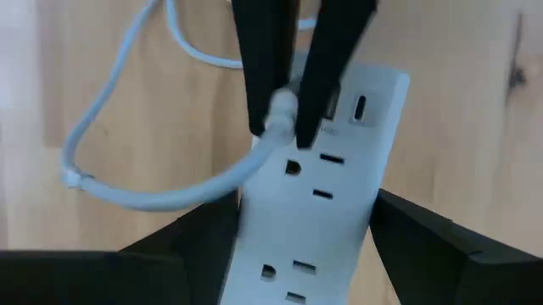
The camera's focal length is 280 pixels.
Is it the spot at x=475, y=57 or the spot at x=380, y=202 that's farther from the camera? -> spot at x=475, y=57
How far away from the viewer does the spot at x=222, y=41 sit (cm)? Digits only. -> 14.0
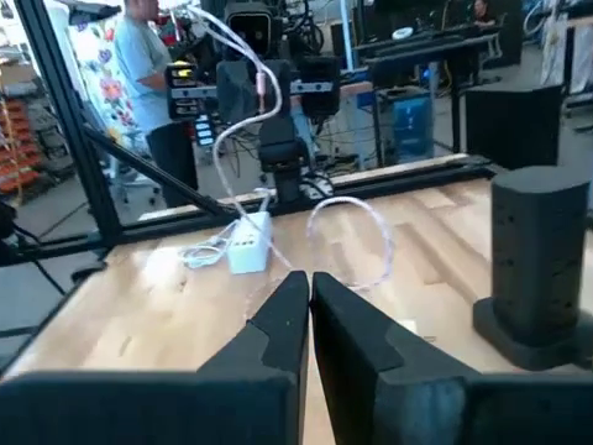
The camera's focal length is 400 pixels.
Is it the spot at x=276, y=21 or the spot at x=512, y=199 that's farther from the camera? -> spot at x=276, y=21
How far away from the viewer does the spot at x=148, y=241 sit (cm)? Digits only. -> 75.3
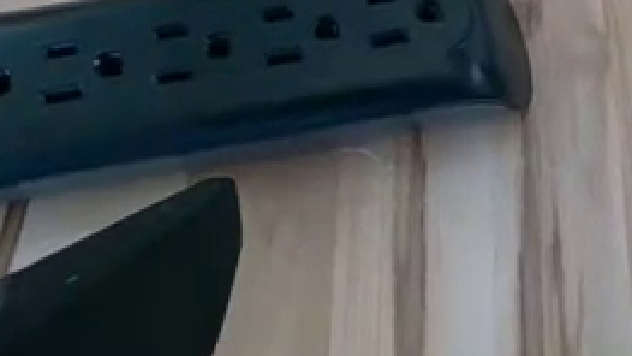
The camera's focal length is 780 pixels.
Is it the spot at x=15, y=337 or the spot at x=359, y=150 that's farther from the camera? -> spot at x=359, y=150
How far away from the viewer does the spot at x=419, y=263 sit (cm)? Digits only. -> 21.9
